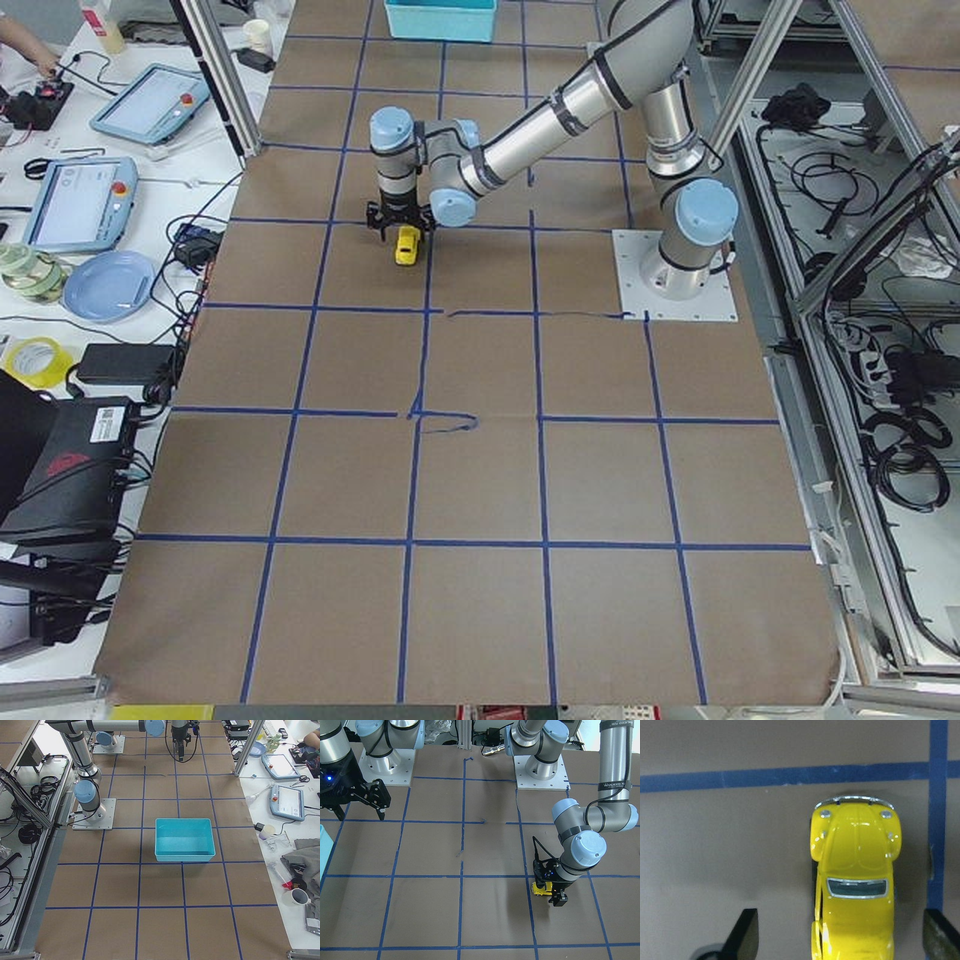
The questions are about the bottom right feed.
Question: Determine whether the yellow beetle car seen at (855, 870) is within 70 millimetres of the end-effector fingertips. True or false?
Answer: True.

